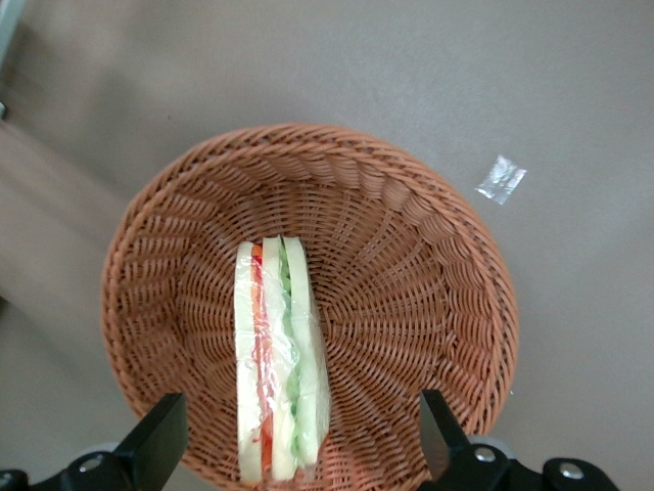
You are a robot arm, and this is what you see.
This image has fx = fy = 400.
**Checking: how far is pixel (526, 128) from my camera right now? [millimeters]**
It's about 283 mm away.

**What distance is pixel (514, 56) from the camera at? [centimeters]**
Roughly 27.2 cm from the viewpoint.

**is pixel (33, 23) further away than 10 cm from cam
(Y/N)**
Y

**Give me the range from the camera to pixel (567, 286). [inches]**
12.1 in, roughly.

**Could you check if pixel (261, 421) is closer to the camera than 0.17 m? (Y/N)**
N

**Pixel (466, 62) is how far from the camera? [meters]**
Somewhere near 0.276 m.

